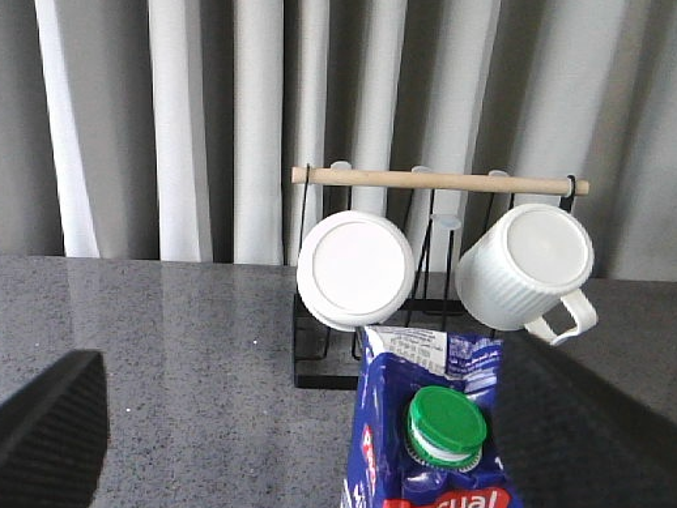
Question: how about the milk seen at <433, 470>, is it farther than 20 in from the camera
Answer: no

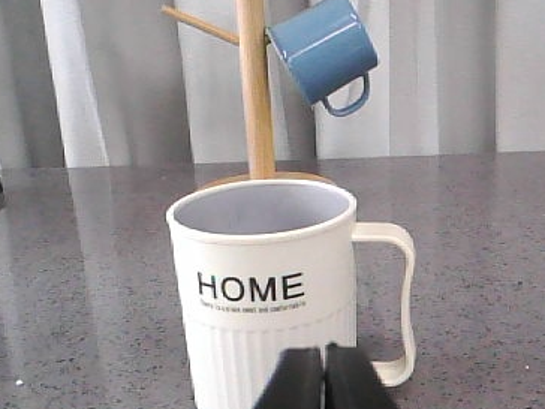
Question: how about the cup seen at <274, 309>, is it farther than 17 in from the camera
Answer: no

